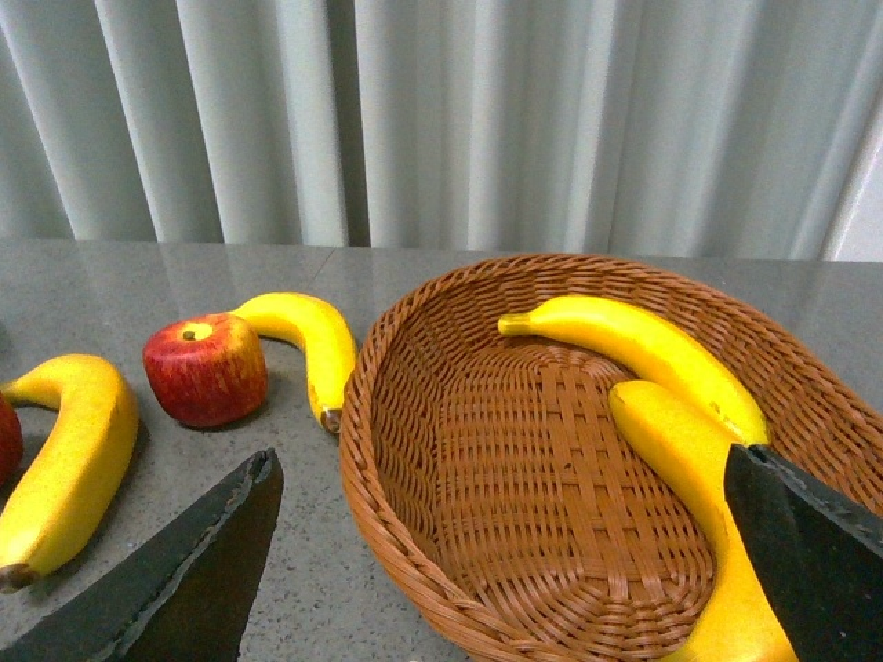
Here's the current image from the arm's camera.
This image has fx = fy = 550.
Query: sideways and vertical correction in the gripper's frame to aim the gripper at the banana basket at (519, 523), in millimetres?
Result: Go 30mm to the right and 149mm down.
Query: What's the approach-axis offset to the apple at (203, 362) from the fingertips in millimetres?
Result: The apple at (203, 362): 201mm.
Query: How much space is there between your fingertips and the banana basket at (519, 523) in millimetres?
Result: roughly 192mm
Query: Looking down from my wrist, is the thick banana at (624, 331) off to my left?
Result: no
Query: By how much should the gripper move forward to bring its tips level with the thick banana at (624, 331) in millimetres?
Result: I'd say 253mm.
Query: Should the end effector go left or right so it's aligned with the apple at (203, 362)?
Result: I'd say left.
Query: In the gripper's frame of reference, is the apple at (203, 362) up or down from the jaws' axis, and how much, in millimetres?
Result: In the gripper's own frame, the vertical correction needed to align with the apple at (203, 362) is 107mm down.
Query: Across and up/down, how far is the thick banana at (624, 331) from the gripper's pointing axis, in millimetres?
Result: Move the gripper 116mm to the right and 115mm down.
